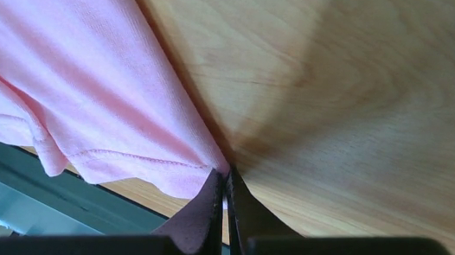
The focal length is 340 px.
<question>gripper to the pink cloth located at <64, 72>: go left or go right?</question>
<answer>left</answer>
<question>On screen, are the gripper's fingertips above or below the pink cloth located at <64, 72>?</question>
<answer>below</answer>
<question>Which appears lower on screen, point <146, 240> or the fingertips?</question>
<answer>point <146, 240></answer>
